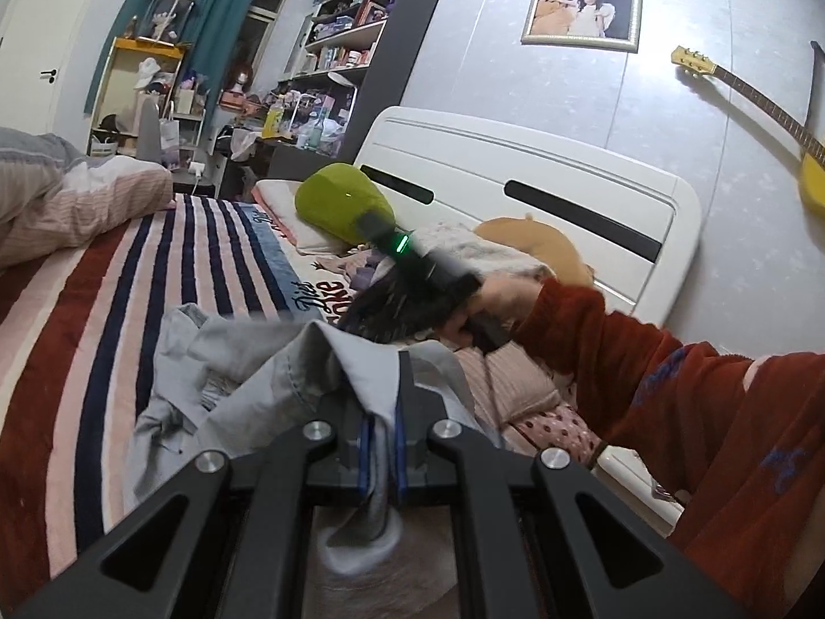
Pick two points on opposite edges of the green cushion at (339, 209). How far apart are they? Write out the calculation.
Physical size: about 22.8 cm
Edge pixels: (318, 226), (373, 182)
Size in pixels = sqrt((373 - 318)^2 + (226 - 182)^2) = 70 px
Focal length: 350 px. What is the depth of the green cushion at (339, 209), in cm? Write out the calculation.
Distance = focal length * physical size / size in pixels = 350 * 22.8 / 70 = 114.0 cm
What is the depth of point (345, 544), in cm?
7.1
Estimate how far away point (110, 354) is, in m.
0.375
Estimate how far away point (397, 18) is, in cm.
148.9
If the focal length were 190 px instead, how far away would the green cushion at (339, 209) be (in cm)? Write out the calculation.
Distance = focal length * physical size / size in pixels = 190 * 22.8 / 70 = 61.9 cm
